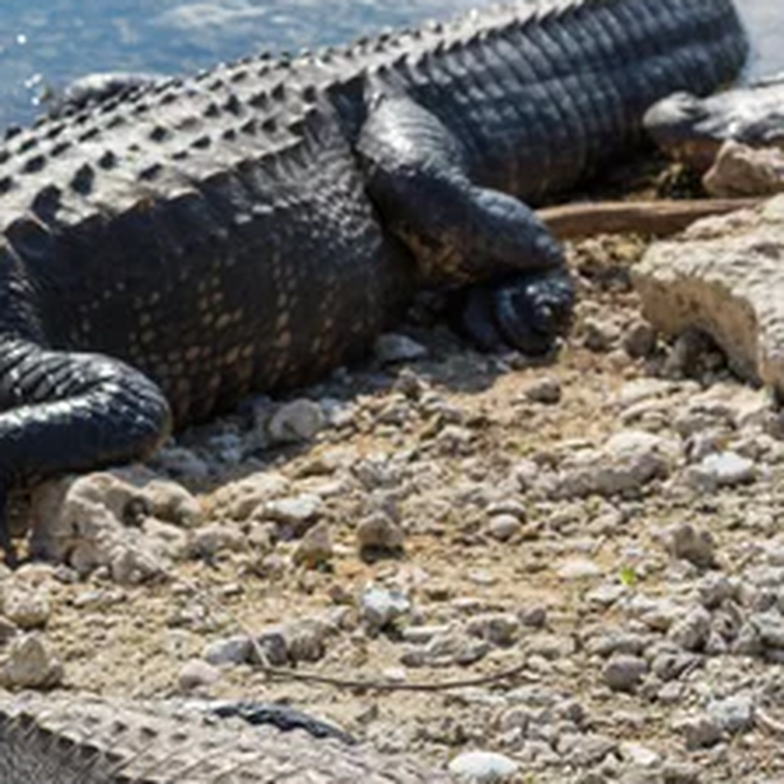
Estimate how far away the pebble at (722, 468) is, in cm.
689.5
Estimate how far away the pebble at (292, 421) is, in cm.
790.0
